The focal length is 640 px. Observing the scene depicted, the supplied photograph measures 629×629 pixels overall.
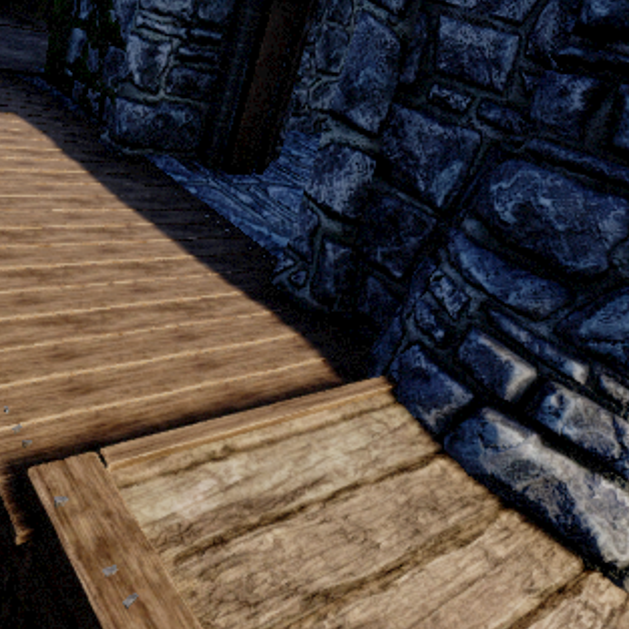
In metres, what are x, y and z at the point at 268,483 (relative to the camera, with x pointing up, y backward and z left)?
(-0.76, -3.11, 0.24)

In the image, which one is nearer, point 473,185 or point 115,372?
point 115,372

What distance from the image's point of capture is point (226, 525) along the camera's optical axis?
2.81 meters

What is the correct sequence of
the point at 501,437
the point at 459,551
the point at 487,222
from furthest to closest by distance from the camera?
the point at 487,222, the point at 501,437, the point at 459,551

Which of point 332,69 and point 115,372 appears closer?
point 115,372

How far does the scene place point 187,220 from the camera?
601 centimetres

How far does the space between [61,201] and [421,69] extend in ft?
10.7

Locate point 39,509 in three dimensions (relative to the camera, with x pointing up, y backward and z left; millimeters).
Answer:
(-768, -2574, 1113)

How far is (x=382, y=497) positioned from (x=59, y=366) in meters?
1.86

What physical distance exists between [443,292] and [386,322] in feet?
2.75

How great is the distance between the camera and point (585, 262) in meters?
3.60

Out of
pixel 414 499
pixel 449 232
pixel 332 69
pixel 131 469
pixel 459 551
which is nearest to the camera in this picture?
pixel 131 469

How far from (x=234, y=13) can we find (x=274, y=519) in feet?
19.3

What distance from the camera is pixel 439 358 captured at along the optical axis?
13.4ft

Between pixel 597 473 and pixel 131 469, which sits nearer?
pixel 131 469

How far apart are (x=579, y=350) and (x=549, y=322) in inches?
8.3

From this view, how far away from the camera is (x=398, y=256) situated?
4755mm

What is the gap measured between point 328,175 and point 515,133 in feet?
4.62

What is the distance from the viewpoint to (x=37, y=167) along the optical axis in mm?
5990

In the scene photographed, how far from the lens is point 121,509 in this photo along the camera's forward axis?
8.65 feet

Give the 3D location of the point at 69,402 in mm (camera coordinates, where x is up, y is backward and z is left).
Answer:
(-452, -3328, 1301)

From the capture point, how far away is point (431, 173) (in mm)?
4474

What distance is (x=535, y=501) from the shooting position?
350 cm
